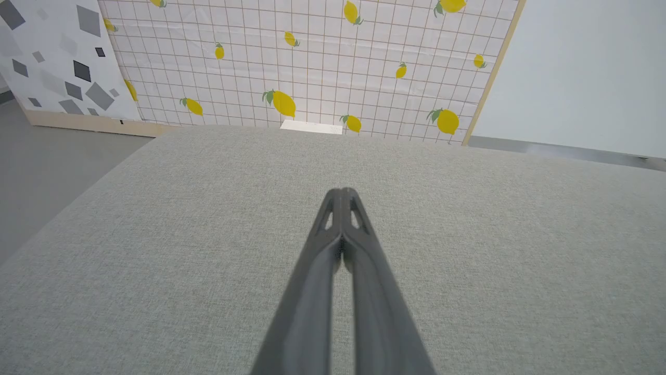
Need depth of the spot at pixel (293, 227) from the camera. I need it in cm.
24.8 cm
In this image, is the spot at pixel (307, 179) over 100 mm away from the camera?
yes
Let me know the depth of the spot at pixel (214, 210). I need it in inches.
10.3 in
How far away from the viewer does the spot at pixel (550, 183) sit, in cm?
34.7 cm
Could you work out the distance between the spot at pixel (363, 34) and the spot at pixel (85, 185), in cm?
103.7 cm
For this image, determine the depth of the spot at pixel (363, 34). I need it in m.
0.761 m
